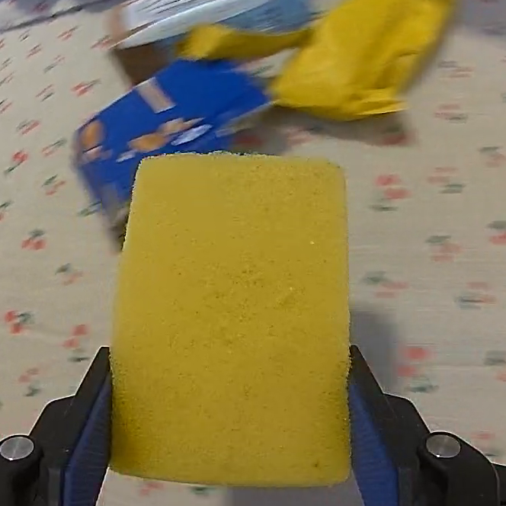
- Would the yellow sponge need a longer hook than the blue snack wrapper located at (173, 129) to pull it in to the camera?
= no
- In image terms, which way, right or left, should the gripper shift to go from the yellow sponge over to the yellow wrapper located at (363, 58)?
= right
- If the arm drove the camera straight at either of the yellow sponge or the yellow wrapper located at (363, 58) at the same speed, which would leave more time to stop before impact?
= the yellow wrapper
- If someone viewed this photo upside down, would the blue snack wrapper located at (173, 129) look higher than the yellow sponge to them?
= no
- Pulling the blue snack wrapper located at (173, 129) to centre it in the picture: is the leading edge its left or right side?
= right
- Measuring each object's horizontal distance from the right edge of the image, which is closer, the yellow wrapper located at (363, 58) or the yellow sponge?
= the yellow wrapper
